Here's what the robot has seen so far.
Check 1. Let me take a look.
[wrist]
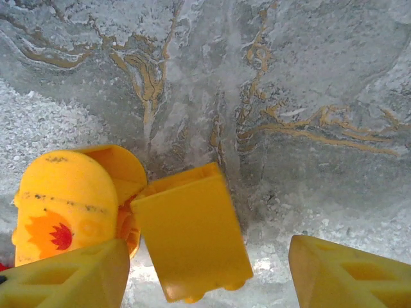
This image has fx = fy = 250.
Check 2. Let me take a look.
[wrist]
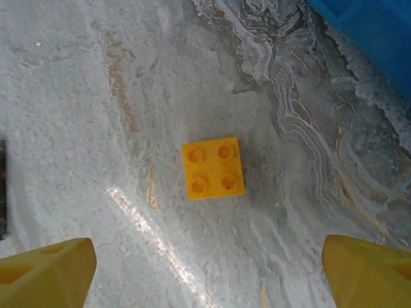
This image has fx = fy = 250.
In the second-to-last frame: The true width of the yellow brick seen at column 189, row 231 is 32 mm.
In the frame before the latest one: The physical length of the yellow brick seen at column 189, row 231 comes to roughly 46 mm.
